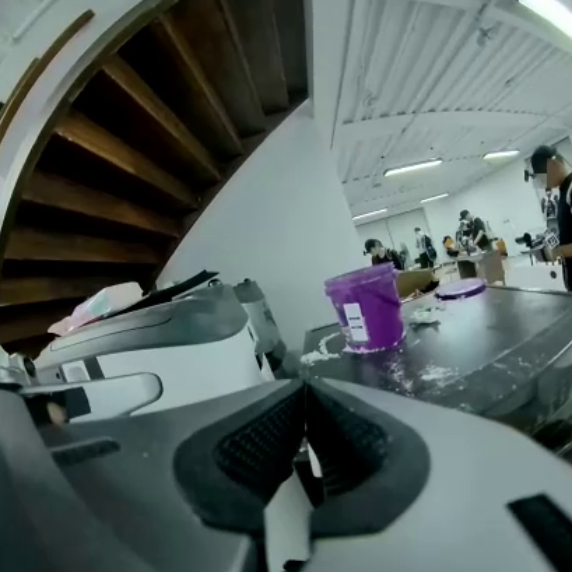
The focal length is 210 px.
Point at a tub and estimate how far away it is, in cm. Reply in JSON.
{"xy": [364, 309], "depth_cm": 40.0}
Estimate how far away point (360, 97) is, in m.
1.745
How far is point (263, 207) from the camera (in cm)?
156.7
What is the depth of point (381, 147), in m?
2.820
